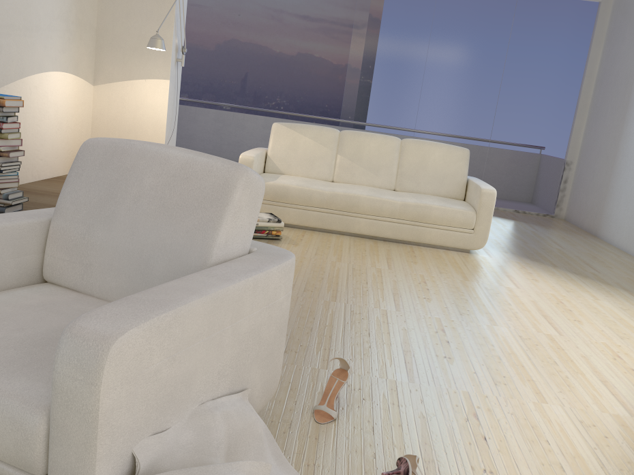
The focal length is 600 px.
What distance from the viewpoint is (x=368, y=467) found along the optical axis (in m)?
1.83

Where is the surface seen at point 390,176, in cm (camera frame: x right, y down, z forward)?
(67, -56, 556)

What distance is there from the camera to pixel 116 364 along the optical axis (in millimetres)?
1158

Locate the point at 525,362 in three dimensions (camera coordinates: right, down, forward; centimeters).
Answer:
(98, 59, 284)

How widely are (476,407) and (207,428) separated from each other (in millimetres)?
1244

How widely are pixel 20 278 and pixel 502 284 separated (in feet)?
10.6

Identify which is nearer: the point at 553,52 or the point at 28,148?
the point at 28,148

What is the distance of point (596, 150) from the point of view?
24.0 ft

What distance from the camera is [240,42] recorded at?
12.7 meters

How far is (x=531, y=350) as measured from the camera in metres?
3.01

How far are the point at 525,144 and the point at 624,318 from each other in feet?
15.0

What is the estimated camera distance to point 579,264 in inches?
207

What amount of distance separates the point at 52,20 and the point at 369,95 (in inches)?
168

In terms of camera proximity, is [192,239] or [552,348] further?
[552,348]

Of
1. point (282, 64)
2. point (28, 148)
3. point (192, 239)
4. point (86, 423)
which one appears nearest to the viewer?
point (86, 423)

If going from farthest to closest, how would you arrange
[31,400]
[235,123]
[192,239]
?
[235,123] → [192,239] → [31,400]

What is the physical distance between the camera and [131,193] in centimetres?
182

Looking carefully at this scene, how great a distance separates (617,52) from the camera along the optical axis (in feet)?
23.4

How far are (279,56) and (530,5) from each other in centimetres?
680

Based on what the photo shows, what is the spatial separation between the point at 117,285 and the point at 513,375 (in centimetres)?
176

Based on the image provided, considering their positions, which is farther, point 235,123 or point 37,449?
point 235,123

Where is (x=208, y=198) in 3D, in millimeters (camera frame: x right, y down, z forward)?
(-311, -112, 1738)

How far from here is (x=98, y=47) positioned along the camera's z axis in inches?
217
